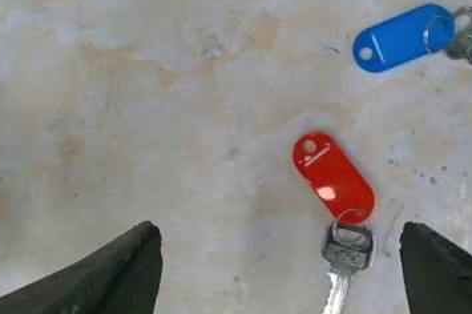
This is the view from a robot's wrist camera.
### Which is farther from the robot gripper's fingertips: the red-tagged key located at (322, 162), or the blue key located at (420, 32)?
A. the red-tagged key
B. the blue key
B.

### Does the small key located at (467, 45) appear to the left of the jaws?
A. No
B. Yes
A.

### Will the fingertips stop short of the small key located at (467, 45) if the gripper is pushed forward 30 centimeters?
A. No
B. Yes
A.

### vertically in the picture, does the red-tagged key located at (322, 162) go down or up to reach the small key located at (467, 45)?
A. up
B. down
A.

